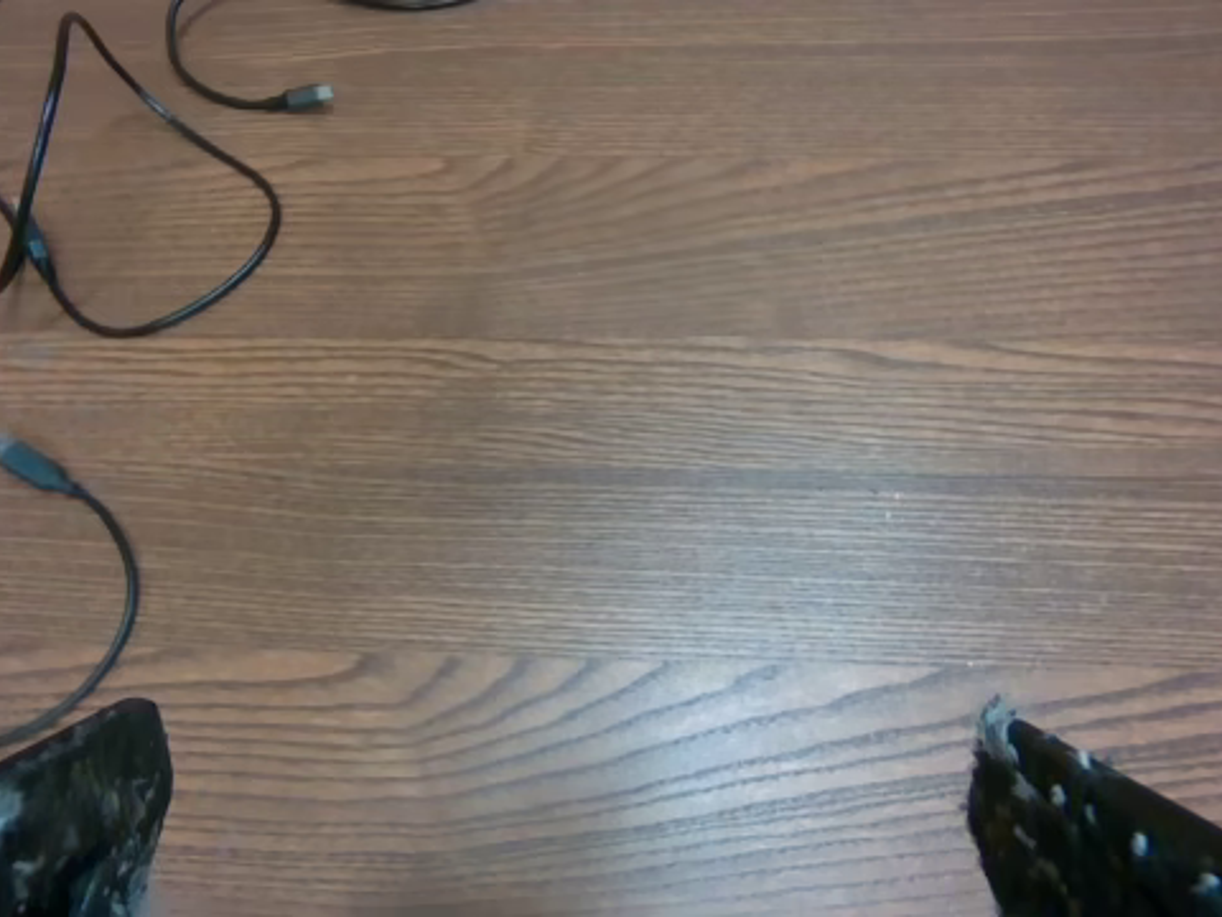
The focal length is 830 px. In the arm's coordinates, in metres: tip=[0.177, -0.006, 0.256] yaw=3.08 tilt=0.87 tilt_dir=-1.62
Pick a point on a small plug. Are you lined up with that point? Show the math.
Small plug: at (8, 449)
Going straight down, the gripper lands at: (587, 804)
Offset right in the image: about -0.283 m
Offset up in the image: about 0.158 m
Image right, in the arm's axes = (cos(yaw), sin(yaw)) = (cos(3.08), sin(3.08)) = (-0.998, 0.062)
Image up, in the arm's axes = (-sin(yaw), cos(yaw)) = (-0.062, -0.998)
Move = offset right * image right + offset up * image up = -0.283 * (-0.998, 0.062) + 0.158 * (-0.062, -0.998) = (0.273, -0.175) m
Target = tip + move = (0.177, -0.006) + (0.273, -0.175) = (0.450, -0.181) m
Distance to move = sqrt(0.273^2 + (-0.175)^2) = 0.324 m
Lined up (within 0.02 m)? 0.324 >= 0.02, so no
